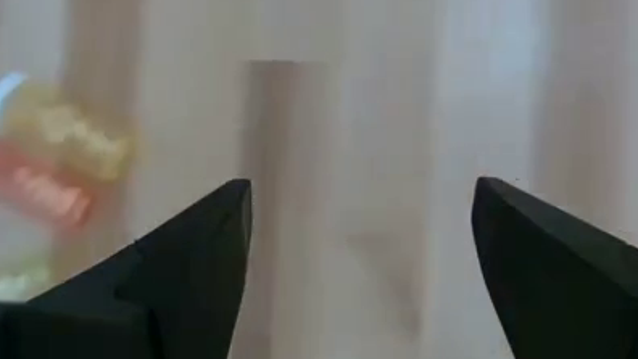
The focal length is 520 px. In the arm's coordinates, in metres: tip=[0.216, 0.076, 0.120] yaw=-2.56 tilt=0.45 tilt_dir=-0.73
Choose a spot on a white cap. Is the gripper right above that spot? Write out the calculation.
White cap: pixel (13, 79)
Going straight down, the gripper lands at: (375, 174)
Gap right in the image ≈ -0.174 m
Gap up in the image ≈ 0.044 m
Image right, in the arm's axes = (cos(yaw), sin(yaw)) = (cos(-2.56), sin(-2.56)) = (-0.836, -0.549)
Image up, in the arm's axes = (-sin(yaw), cos(yaw)) = (0.549, -0.836)
Move = gap right × image right + gap up × image up = -0.174 × (-0.836, -0.549) + 0.044 × (0.549, -0.836) = (0.170, 0.059) m
Goal = tip + move = (0.216, 0.076) + (0.170, 0.059) = (0.386, 0.135) m
Distance to move = √(0.170² + 0.059²) = 0.180 m
Lined up (within 0.02 m)? 0.180 ≥ 0.02, so no
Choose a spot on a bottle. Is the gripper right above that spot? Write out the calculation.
Bottle: pixel (28, 111)
Going straight down, the gripper lands at: (375, 174)
Gap right in the image ≈ -0.166 m
Gap up in the image ≈ 0.028 m
Image right, in the arm's axes = (cos(yaw), sin(yaw)) = (cos(-2.56), sin(-2.56)) = (-0.836, -0.549)
Image up, in the arm's axes = (-sin(yaw), cos(yaw)) = (0.549, -0.836)
Move = gap right × image right + gap up × image up = -0.166 × (-0.836, -0.549) + 0.028 × (0.549, -0.836) = (0.154, 0.068) m
Goal = tip + move = (0.216, 0.076) + (0.154, 0.068) = (0.370, 0.144) m
Distance to move = √(0.154² + 0.068²) = 0.168 m
Lined up (within 0.02 m)? 0.168 ≥ 0.02, so no
